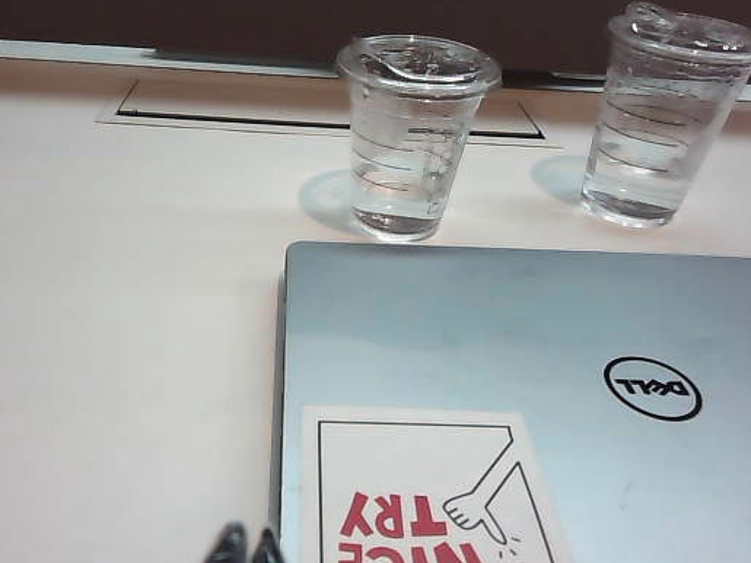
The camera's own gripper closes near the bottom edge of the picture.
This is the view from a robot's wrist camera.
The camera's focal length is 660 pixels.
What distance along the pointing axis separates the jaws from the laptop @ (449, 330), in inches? 8.0 in
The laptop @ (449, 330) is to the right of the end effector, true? yes
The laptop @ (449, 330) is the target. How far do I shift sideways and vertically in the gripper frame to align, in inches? 2.8 in right, 3.7 in down
